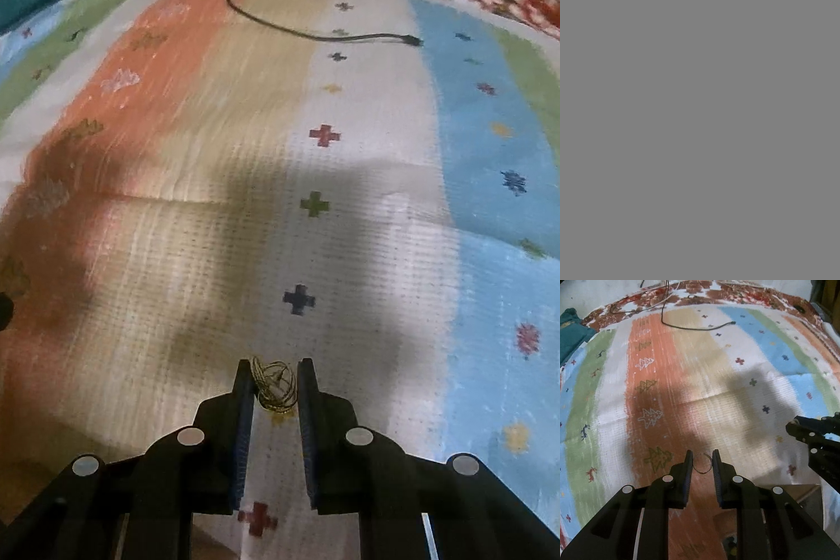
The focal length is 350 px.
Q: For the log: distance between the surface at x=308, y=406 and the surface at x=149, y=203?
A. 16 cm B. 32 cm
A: A
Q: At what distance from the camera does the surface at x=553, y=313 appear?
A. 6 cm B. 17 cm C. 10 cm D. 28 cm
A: B
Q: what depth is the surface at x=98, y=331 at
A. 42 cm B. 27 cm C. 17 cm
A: C
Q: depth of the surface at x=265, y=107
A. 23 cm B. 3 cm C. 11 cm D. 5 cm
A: A
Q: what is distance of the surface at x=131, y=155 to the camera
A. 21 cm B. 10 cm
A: A
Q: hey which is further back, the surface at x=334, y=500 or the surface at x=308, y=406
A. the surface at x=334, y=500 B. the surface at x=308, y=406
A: B
